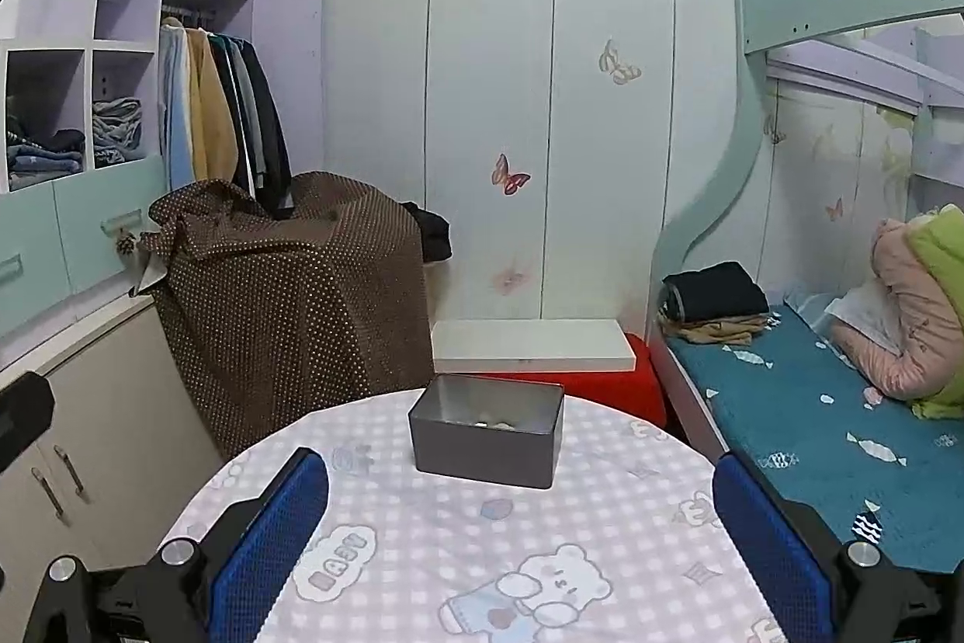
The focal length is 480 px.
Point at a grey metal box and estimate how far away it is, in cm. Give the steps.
Position in the image: (473, 428)
Edges: (409, 422), (560, 438)
Apparent span = √((560 - 409)² + (438 - 422)²) = 152 px
Physical span ≈ 14.7 cm
Distance from the camera = focal length × physical span / apparent span = 480 × 14.7 / 152 = 46.4 cm
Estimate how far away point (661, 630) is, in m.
0.292
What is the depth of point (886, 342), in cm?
108.5
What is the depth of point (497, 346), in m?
1.473
